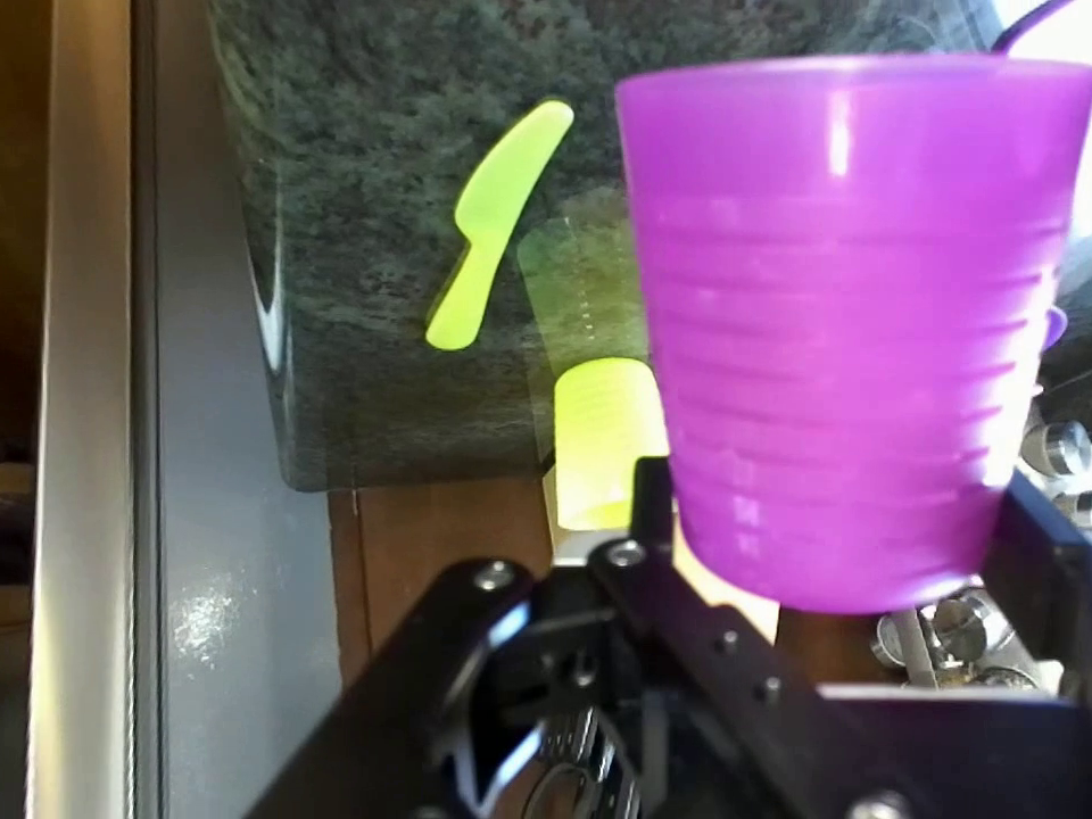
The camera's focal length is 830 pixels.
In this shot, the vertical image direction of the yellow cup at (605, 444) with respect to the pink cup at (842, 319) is down.
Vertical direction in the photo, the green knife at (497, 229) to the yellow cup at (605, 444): down.
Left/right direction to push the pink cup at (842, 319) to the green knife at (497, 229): left.
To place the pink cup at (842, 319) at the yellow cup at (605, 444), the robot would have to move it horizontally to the left in the image.
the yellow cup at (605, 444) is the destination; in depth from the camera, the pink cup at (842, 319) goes farther
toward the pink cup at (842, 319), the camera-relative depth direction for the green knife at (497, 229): closer
